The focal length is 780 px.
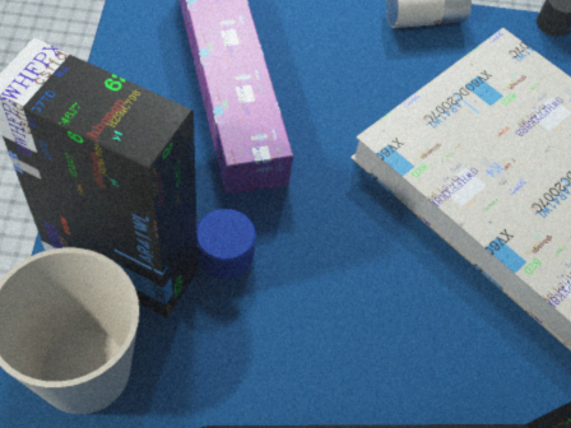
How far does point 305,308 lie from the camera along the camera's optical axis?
514 mm

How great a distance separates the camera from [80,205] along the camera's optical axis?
0.43 m

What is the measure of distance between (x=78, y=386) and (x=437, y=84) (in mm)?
348

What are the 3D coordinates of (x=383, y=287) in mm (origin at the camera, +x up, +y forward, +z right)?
(-49, 527, 65)

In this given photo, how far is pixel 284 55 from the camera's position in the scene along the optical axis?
24.77 inches

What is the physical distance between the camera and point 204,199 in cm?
55.2

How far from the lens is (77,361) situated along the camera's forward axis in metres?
0.48

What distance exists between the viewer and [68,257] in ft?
1.41

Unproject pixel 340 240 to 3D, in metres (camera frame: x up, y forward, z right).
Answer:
(-0.018, 0.544, 0.038)

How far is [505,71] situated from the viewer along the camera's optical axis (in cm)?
60.4

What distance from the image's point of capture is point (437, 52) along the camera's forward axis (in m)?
0.64

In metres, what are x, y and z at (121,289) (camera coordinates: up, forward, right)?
(-0.042, 0.432, -0.091)

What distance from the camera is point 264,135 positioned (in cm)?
54.0
